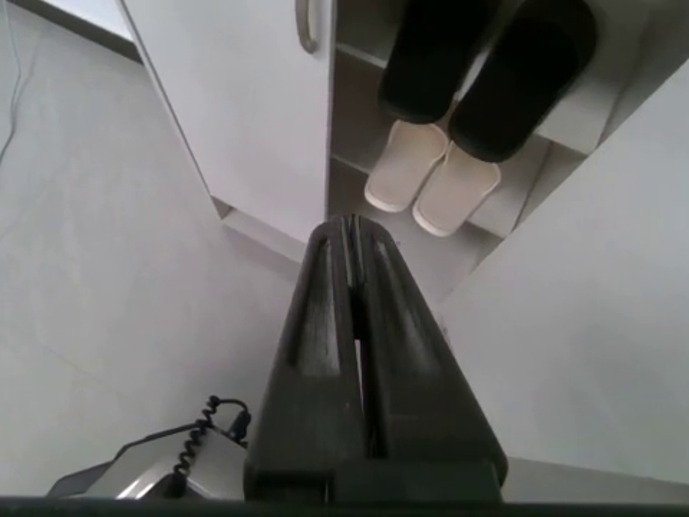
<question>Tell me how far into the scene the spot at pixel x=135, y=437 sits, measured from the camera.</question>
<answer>88.4 cm</answer>
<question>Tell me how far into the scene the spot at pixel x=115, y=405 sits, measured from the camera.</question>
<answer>90.0 cm</answer>
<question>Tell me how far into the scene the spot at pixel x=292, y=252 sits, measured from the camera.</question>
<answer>94.4 cm</answer>
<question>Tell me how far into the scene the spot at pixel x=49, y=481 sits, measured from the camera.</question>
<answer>86.5 cm</answer>
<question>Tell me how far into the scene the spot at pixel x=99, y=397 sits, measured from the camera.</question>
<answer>90.4 cm</answer>
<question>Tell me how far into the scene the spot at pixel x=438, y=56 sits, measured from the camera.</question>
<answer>47.7 cm</answer>
